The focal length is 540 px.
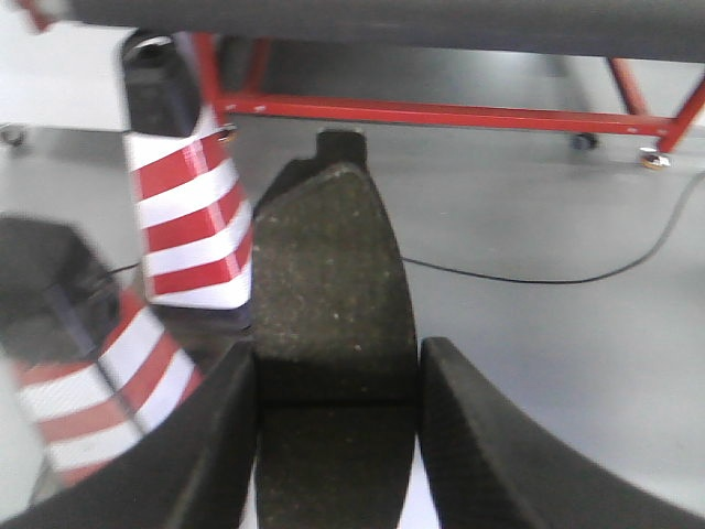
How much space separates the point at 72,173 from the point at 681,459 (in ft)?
5.40

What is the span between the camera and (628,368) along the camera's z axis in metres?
1.20

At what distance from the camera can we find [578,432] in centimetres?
110.7

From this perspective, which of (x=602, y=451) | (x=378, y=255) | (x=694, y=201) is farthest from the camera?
(x=694, y=201)

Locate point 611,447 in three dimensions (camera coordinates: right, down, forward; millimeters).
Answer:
(547, 411, 1086)

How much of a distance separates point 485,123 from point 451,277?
487 mm

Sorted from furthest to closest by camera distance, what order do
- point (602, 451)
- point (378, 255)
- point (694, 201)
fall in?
1. point (694, 201)
2. point (602, 451)
3. point (378, 255)

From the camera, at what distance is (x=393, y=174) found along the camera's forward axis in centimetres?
155.1

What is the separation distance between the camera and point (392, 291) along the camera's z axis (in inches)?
4.39

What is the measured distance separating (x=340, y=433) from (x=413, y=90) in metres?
1.71

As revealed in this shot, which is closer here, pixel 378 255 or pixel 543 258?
pixel 378 255

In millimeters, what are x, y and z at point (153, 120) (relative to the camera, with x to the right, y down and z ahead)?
(-271, -179, 807)

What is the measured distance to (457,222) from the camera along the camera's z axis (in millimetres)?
1451

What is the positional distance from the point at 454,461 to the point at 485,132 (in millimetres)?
1648

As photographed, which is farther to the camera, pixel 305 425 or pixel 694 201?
pixel 694 201

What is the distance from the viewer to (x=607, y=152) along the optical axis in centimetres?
158.6

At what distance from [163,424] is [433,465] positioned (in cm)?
5.1

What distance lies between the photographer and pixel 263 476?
0.12 meters

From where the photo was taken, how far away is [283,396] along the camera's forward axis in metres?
0.11

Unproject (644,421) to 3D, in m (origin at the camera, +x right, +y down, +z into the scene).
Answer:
(0.634, 0.371, 1.122)

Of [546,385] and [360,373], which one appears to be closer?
[360,373]

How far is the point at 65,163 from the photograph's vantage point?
1592mm

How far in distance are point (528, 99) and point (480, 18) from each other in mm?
1141
